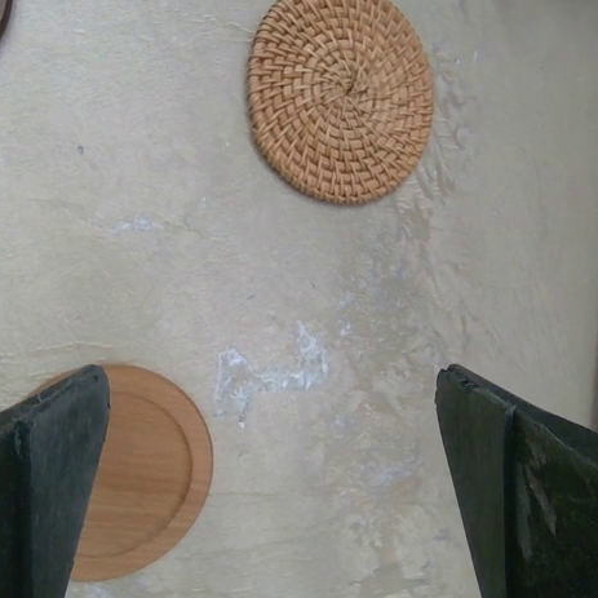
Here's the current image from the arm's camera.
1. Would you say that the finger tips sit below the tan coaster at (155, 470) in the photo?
no
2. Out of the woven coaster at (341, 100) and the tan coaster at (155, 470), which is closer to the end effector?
tan coaster
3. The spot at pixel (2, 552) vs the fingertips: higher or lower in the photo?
lower
